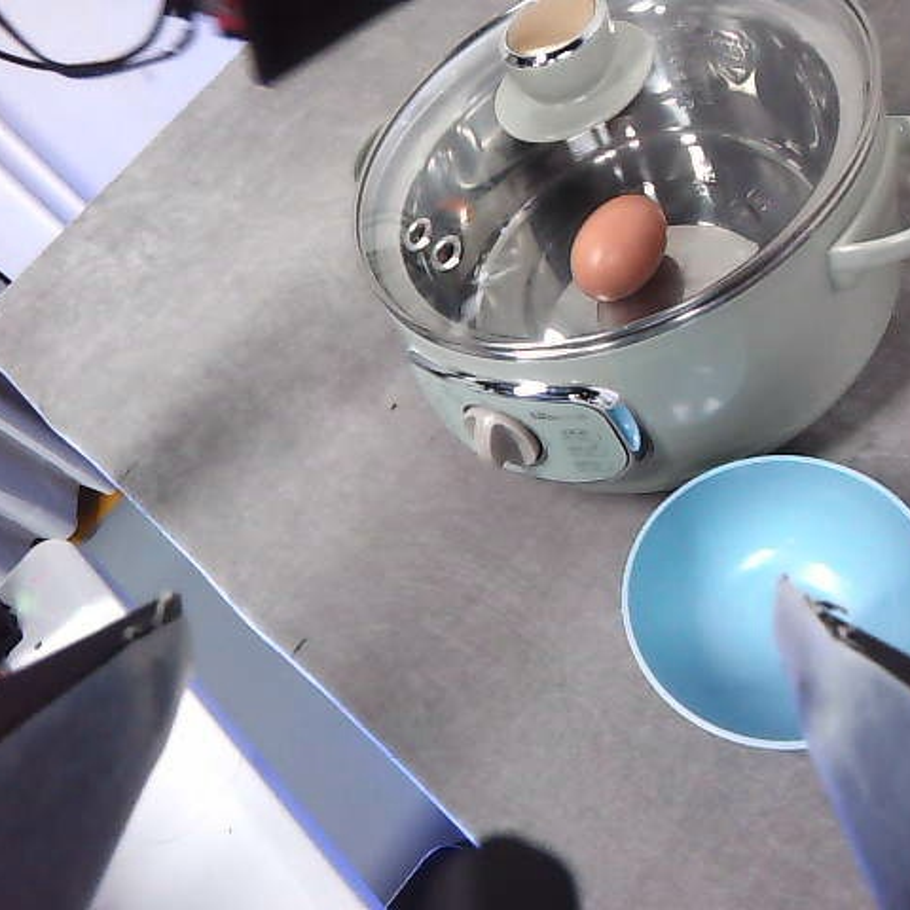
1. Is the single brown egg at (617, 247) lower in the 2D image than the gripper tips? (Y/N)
N
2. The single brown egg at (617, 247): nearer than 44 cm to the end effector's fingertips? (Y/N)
Y
